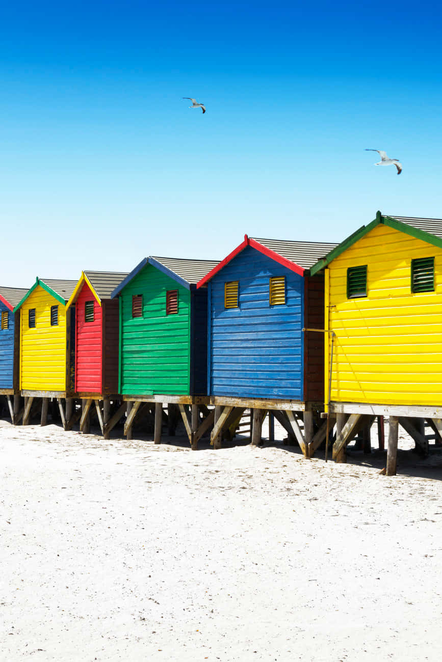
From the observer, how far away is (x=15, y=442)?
24500 mm

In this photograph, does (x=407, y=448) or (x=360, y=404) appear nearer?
(x=360, y=404)

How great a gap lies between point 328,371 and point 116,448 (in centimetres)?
805

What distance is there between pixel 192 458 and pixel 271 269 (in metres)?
5.36

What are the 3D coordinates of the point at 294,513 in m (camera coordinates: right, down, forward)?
(1.26, 3.14, 12.87)

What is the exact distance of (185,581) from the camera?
931 cm

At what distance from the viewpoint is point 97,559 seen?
1025 cm

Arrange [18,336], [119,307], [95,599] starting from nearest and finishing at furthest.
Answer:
[95,599] → [119,307] → [18,336]

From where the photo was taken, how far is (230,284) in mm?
20531

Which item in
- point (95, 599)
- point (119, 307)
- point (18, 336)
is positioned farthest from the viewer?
point (18, 336)

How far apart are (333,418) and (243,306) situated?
3.95m

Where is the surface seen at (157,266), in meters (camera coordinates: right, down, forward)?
(-1.97, -2.01, 23.12)

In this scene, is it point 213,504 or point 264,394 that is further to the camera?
point 264,394

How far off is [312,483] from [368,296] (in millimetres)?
4221

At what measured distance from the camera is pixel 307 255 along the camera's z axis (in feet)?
62.9

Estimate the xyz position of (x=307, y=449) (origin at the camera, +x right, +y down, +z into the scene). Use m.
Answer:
(2.10, 2.90, 18.25)

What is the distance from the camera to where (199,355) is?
22.0m

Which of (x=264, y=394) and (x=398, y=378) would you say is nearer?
(x=398, y=378)

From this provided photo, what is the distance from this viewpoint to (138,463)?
18.9 m

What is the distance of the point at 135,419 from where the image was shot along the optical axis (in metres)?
25.5

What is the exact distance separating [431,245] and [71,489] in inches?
343

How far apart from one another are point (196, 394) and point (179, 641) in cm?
1458

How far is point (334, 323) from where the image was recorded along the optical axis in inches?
682
